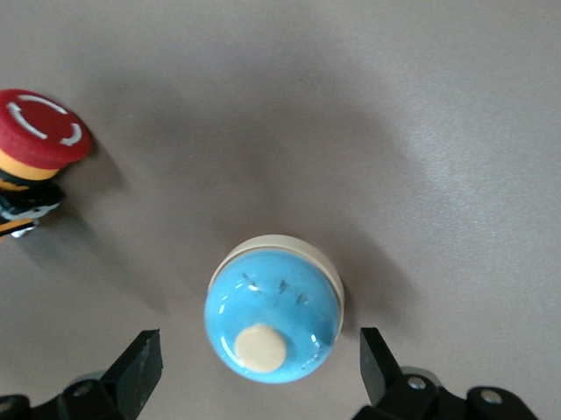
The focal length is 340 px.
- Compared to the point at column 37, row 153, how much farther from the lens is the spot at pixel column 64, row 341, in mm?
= 57
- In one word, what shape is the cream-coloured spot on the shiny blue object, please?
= Round
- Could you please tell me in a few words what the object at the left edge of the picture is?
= A red emergency stop button
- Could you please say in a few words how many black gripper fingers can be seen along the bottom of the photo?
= Two gripper fingers
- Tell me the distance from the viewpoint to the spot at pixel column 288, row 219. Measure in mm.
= 154
